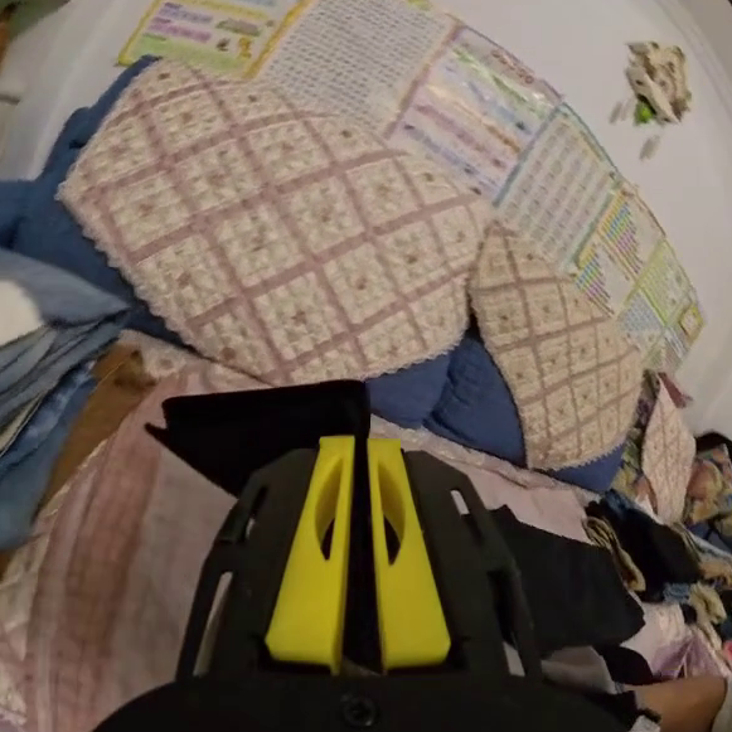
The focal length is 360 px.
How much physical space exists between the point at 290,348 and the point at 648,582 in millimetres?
1641

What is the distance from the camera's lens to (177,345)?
37.21 inches

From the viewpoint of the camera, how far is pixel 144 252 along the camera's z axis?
830mm

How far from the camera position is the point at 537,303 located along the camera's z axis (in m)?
1.39

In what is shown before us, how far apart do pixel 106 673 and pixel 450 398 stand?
1304mm

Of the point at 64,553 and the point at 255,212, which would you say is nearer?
the point at 64,553

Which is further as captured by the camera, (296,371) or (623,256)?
(623,256)

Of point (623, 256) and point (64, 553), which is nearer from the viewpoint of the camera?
point (64, 553)

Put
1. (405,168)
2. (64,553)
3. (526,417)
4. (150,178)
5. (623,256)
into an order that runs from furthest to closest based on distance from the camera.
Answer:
1. (623,256)
2. (526,417)
3. (405,168)
4. (150,178)
5. (64,553)

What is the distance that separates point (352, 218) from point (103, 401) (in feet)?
2.74

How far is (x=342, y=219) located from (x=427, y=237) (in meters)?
0.30

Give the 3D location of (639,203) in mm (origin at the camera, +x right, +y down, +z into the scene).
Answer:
(1788, -1183, 1881)

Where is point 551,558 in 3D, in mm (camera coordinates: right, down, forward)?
(578, 563, 893)

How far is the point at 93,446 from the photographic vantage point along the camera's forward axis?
1.686 ft

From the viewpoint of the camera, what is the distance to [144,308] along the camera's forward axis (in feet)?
2.79

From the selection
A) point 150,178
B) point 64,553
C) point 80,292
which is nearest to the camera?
point 64,553

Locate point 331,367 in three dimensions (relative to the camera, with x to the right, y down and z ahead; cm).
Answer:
(-10.0, 0.2, 105.9)

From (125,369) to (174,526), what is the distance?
40.7 centimetres

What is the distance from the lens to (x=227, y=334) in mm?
950

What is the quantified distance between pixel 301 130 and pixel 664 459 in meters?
2.89

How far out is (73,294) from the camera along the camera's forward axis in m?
0.50

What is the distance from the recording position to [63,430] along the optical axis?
46.0cm

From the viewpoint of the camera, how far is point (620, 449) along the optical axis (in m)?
1.76
